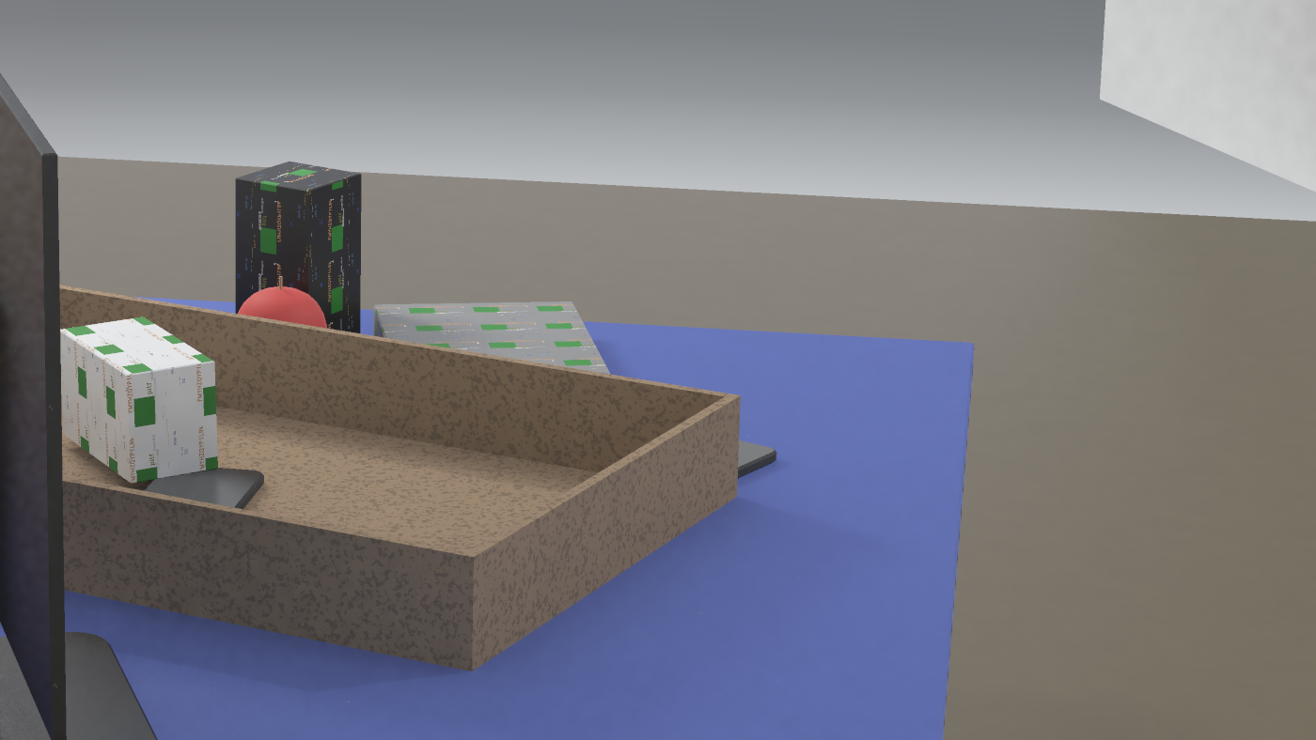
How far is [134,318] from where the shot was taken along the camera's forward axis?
111.06 inches

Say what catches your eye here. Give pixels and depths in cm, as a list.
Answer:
- box (302, 237): 303.0 cm

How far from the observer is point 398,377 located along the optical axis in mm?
2848

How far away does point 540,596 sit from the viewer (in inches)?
97.88

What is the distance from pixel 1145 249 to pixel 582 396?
436.6 centimetres

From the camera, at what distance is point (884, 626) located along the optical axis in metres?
2.511

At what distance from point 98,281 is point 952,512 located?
4064 mm

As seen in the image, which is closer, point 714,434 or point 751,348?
point 714,434

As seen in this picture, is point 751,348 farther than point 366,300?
No

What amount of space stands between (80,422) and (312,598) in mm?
402

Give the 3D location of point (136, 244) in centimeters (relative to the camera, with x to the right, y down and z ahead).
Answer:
(-92.0, -22.1, 686.9)

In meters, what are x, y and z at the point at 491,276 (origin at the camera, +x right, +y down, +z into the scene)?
(-0.288, -0.162, 6.730)

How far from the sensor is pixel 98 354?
2.737 metres

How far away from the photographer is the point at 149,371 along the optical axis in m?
2.701

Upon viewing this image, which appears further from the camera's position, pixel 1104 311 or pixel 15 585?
pixel 1104 311

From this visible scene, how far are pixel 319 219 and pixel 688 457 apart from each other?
0.496 metres

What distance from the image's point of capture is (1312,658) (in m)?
5.024

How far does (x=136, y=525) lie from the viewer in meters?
2.495
